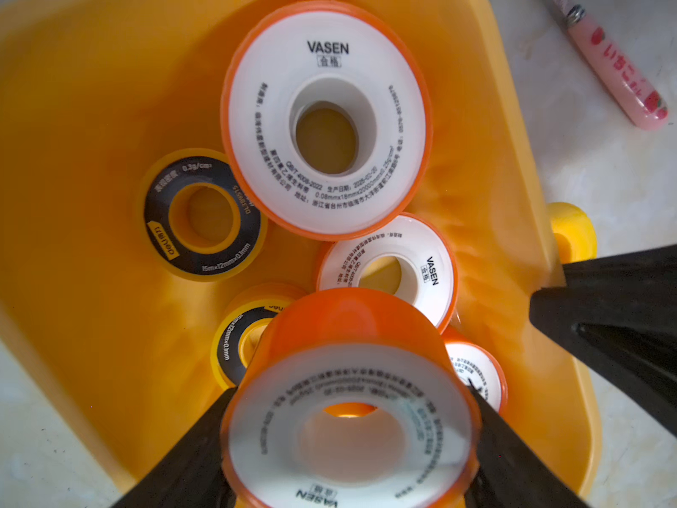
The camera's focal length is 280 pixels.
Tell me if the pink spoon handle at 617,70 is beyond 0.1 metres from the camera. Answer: yes
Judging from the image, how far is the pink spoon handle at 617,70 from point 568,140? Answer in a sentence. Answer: The vector from the pink spoon handle at 617,70 to point 568,140 has a length of 0.042 metres.
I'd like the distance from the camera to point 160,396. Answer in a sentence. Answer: The camera is separated from point 160,396 by 0.109 metres.
